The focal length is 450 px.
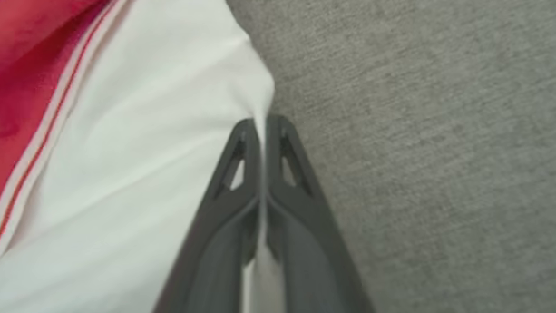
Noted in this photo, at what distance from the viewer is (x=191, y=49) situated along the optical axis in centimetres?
13.1

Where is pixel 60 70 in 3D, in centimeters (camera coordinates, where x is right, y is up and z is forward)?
(-7.4, 2.9, 14.6)

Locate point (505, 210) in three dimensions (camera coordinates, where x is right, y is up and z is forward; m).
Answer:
(0.053, -0.012, 0.110)

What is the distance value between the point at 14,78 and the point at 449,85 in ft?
0.45

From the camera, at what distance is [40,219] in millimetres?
135

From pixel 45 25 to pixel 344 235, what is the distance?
11.3cm

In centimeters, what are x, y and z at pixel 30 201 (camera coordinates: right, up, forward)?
(-7.8, -1.5, 13.9)

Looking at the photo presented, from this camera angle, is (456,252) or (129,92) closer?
(456,252)

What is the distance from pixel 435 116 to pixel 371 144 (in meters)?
0.02

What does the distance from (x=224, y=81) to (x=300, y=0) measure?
1.56 inches

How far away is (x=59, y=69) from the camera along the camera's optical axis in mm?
146

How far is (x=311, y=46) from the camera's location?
13.3 cm

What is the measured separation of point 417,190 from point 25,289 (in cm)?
10.6

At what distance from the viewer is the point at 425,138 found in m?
0.12

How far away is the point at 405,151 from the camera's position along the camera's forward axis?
0.389 ft

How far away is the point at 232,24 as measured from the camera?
0.13 metres

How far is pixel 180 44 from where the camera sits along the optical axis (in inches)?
5.21

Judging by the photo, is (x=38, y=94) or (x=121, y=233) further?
(x=38, y=94)

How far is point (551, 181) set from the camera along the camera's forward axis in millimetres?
108

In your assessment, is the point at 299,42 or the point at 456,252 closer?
the point at 456,252

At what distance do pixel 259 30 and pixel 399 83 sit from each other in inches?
1.86
